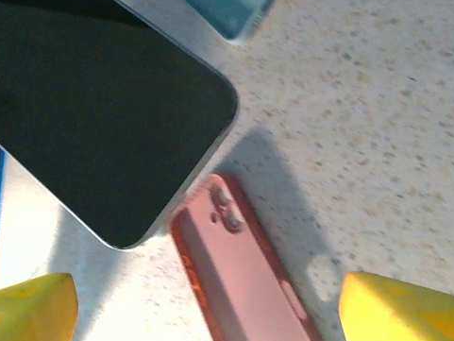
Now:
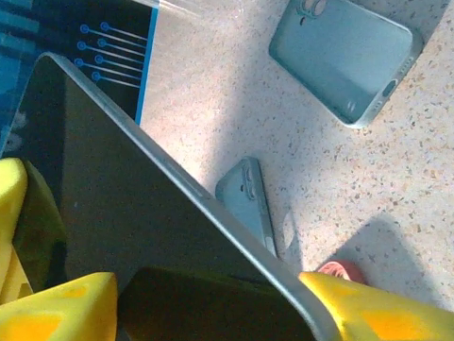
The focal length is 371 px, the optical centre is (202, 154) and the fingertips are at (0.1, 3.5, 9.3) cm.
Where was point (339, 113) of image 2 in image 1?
[221, 30]
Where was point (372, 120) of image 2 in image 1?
[251, 36]
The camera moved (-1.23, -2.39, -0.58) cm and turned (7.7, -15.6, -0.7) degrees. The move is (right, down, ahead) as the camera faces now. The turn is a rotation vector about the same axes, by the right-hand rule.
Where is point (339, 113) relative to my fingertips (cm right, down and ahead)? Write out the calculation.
Match in image 1: (221, 30)
Lens distortion: small
With the camera's turn undone = (221, 30) rotated by (-7.7, 15.6, 0.7) degrees = (325, 80)
Parallax in y = 80 − 113 = -33 px
Pixels from centre = 80 − 154 = -74 px
Depth = (focal length × move down − pixels from centre × move ahead) / parallax = (371 × (-2.39) − (-74) × (-0.58)) / (-33) = (-886.69 − 42.92) / (-33) = -929.61 / (-33) = 28.2 cm
Right of the camera = (x − centre x) × depth / focal length = (339 − 202) × 28.2 / 371 = 10.4 cm
Down from the camera = (y − centre y) × depth / focal length = (113 − 154) × 28.2 / 371 = -3.1 cm
From the fingertips = (right, down, depth) − fingertips = (10.4, -3.1, 28.2) − (0.1, 3.5, 9.3) = (10.3, -6.6, 18.9) cm
Between the fingers? no
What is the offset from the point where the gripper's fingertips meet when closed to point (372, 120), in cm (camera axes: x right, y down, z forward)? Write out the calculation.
Match in image 1: (251, 36)
Lens distortion: small
With the camera's turn undone = (251, 36) rotated by (-7.7, 15.6, 0.7) degrees = (358, 84)
Parallax in y = 84 − 120 = -36 px
Pixels from centre = 84 − 154 = -70 px
Depth = (focal length × move down − pixels from centre × move ahead) / parallax = (371 × (-2.39) − (-70) × (-0.58)) / (-36) = (-886.69 − 40.6) / (-36) = -927.29 / (-36) = 25.8 cm
Right of the camera = (x − centre x) × depth / focal length = (372 − 202) × 25.8 / 371 = 11.8 cm
Down from the camera = (y − centre y) × depth / focal length = (120 − 154) × 25.8 / 371 = -2.4 cm
From the fingertips = (right, down, depth) − fingertips = (11.8, -2.4, 25.8) − (0.1, 3.5, 9.3) = (11.7, -5.9, 16.5) cm
Between the fingers? no
